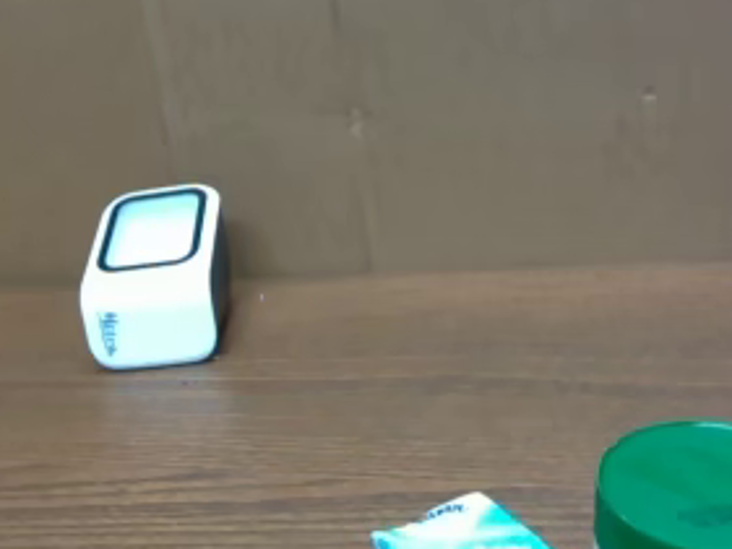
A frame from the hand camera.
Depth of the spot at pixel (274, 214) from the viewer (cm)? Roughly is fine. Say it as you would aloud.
Sixty-five centimetres.
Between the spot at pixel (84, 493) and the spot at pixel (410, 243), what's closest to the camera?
The spot at pixel (84, 493).
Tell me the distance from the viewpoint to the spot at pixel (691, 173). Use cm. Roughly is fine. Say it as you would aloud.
Fifty-seven centimetres.
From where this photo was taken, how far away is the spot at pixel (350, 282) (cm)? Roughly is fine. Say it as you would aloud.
Sixty-four centimetres.
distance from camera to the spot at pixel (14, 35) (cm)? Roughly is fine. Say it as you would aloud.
Sixty-four centimetres.
